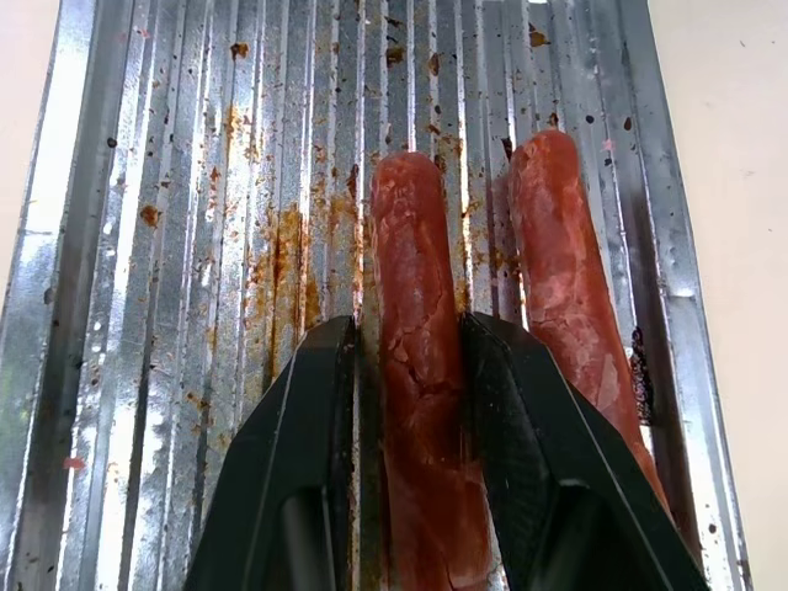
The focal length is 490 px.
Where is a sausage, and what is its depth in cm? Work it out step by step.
Location: (436, 489)
Endpoints: (382, 376), (462, 368)
Span in the image = sqrt((462 - 382)^2 + (376 - 368)^2) = 80 px
True span: about 1.5 cm
Depth = focal length * true span / span in the image = 490 * 1.5 / 80 = 9.2 cm
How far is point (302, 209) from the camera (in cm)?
11.5
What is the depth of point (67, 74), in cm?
10.9
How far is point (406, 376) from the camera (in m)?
0.090
